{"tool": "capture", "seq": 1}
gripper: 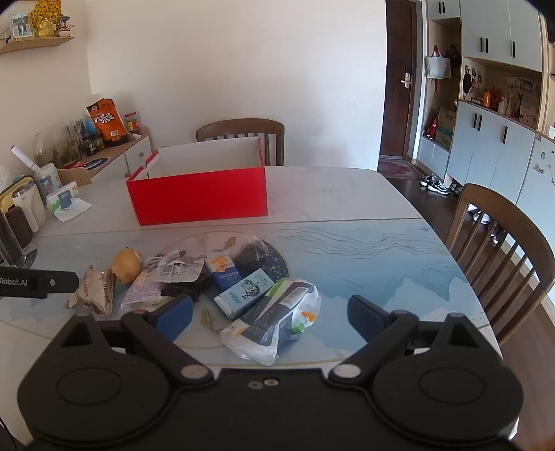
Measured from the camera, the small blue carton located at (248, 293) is 0.319 metres away.
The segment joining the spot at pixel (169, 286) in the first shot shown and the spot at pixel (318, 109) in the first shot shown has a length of 1.208 metres.
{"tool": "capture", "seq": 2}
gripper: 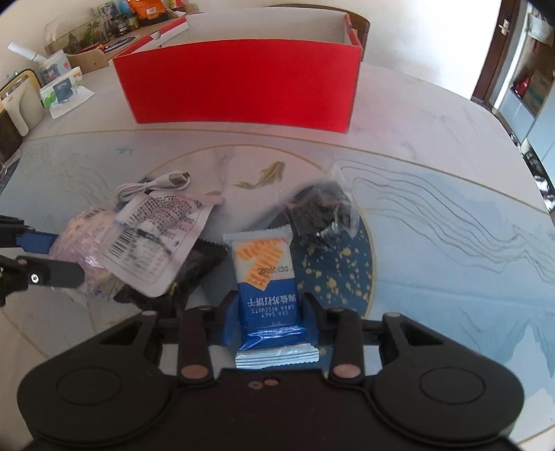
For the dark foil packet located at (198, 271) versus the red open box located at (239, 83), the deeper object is the red open box.
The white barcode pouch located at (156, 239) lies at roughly 0.153 metres from the camera.
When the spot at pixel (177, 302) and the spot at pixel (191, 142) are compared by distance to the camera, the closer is the spot at pixel (177, 302).
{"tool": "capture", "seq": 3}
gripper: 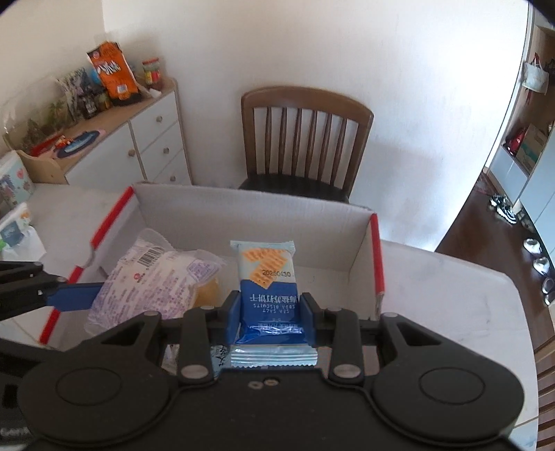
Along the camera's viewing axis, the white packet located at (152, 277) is 0.148 metres out.
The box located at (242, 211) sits 0.277 metres from the camera.
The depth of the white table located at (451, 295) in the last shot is 0.301 metres.
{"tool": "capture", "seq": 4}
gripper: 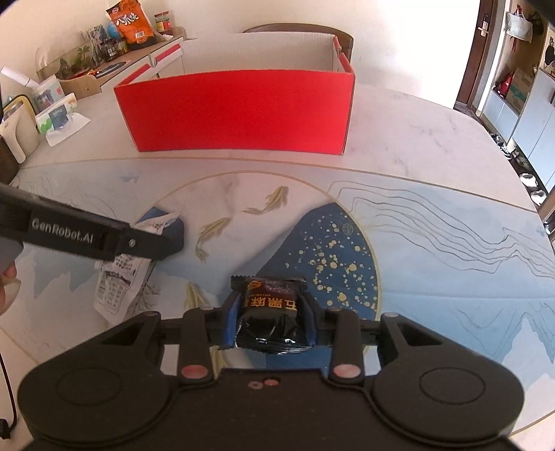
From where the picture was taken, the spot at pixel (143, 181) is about 0.285 metres away.
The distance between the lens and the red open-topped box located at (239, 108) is 0.254 metres.
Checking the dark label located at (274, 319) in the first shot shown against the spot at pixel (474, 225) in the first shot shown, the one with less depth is the dark label located at (274, 319) in the first shot shown.
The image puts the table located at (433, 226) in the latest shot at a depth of 0.233 metres.
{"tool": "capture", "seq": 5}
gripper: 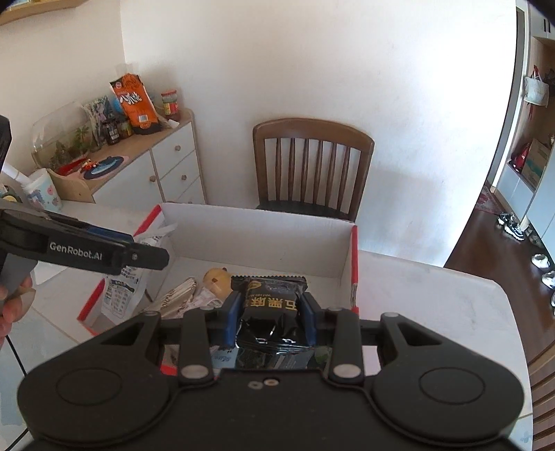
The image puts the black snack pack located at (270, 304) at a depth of 0.129 metres.
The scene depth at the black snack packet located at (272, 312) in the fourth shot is 0.126 metres.
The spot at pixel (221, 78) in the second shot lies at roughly 0.230 metres from the camera.
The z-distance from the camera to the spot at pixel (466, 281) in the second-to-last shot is 0.195 metres.
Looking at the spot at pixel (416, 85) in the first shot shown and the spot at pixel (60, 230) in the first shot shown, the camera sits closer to the spot at pixel (60, 230) in the first shot shown.
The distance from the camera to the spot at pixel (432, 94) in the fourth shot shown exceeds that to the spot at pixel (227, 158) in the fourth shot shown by 0.604 metres.
